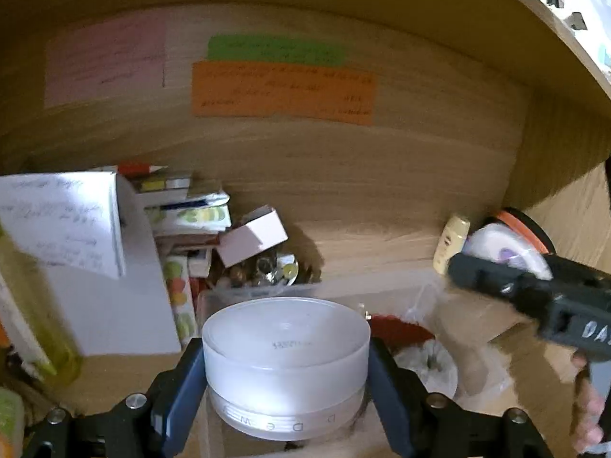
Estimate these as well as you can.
Suppose a robot must pull the white paper holder at pixel (115, 293), not push it, so it ends up further off-centre in the image. Which side of the white paper holder at pixel (115, 293) should the gripper hold, right or left? Answer: Left
Would the left arm have the shorter reach to the white paper holder at pixel (115, 293), if arms stood at the photo's left and right edges? Answer: Yes
